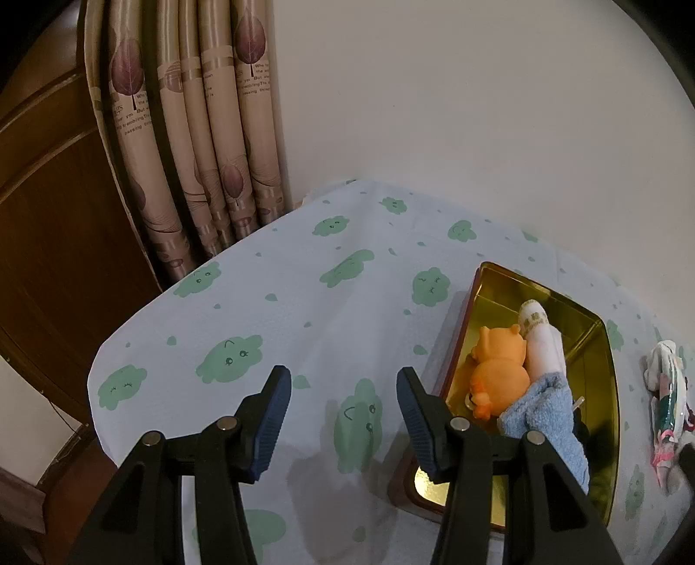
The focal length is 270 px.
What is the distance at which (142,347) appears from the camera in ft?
0.694

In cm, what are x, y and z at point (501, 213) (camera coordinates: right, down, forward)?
(28.7, -15.5, 40.3)

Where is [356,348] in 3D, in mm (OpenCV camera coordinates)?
(12, 42, 225)

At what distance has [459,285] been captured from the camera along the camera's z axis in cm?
29.7

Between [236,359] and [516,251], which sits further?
[516,251]

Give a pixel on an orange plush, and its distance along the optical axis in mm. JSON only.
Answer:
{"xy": [500, 370], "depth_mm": 165}

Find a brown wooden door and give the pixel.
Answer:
(52, 217)

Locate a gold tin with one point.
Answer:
(604, 348)

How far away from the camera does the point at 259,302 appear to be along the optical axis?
264 mm

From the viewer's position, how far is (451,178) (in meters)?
0.425

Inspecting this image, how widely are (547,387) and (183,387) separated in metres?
0.284

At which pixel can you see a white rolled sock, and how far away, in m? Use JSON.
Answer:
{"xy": [543, 339], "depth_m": 0.173}

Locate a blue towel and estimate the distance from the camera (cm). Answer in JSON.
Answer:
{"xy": [552, 417], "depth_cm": 11.7}

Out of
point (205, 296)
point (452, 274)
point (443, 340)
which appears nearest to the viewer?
point (443, 340)

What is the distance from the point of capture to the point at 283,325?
0.243 m

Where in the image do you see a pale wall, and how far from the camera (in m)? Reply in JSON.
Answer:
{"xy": [478, 109], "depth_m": 0.313}

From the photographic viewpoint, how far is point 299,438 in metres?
0.165

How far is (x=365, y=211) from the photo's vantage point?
40.8 centimetres

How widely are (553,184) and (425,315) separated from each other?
338 millimetres

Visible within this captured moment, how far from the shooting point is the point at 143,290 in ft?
1.589

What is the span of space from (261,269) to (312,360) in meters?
0.143

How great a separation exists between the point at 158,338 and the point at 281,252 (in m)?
0.182

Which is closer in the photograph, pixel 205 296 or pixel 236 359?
pixel 236 359
